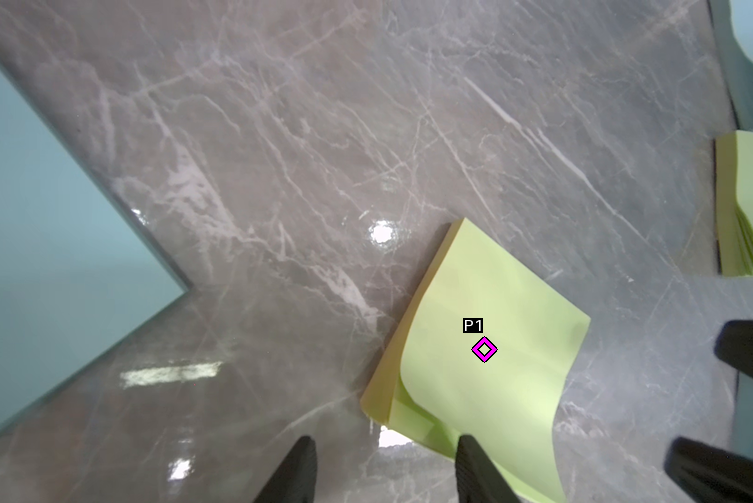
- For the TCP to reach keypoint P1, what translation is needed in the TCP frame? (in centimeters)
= 3.7 right, 0.9 up and 3.4 forward
